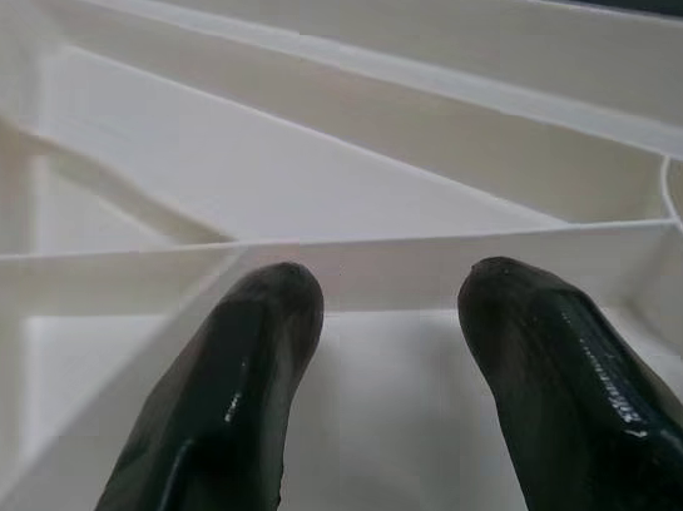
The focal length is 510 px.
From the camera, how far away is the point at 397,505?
0.10 meters

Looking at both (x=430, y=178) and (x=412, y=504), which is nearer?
(x=412, y=504)

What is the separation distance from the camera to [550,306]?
71 mm

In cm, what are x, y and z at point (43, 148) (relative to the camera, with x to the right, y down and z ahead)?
(-10.3, -3.7, 17.5)

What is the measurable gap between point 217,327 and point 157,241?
8.7cm

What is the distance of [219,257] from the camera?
140 mm

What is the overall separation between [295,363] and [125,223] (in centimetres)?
9.2

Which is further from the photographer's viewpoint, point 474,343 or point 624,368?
point 474,343

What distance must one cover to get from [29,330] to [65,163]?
58 millimetres

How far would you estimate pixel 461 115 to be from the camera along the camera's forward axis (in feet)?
0.53

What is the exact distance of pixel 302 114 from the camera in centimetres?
17.1

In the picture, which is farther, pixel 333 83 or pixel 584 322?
pixel 333 83

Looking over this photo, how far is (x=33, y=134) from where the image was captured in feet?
0.58

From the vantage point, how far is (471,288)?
9.4cm

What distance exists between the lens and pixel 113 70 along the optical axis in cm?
21.7

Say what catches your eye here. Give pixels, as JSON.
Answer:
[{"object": "ribs", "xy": [441, 248]}]

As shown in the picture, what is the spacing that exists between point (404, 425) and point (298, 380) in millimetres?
29

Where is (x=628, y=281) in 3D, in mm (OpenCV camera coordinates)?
(66, 6, 117)
